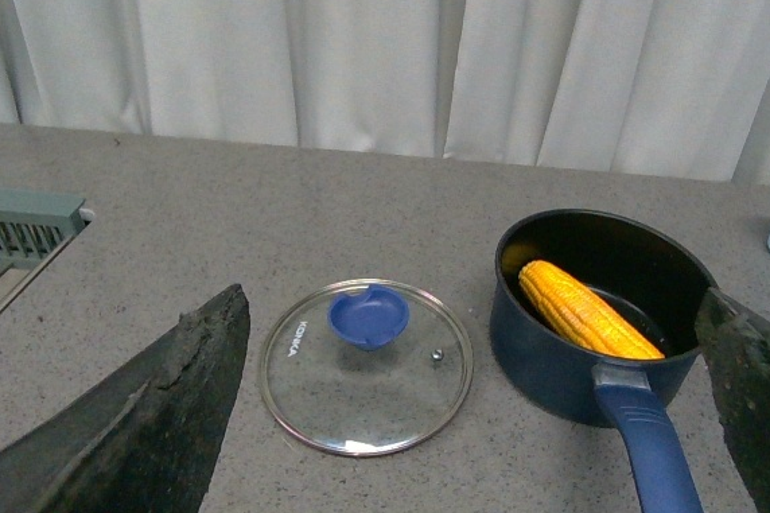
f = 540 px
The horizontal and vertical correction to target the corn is 11.0 cm to the right and 20.7 cm down.
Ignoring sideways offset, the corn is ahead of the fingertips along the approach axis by 23.4 cm.
